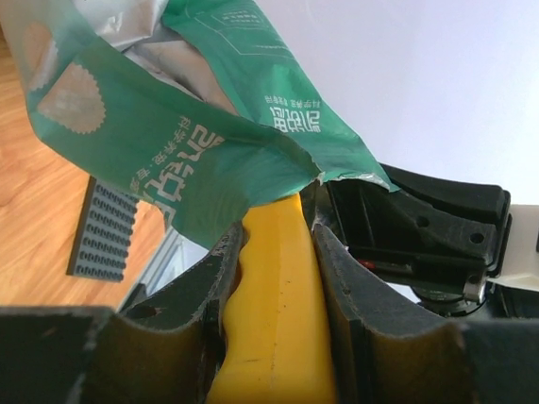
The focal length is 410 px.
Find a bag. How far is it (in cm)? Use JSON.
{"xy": [175, 102], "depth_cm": 19.3}
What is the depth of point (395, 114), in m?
0.733
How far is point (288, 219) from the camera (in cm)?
13.1
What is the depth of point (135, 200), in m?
0.606
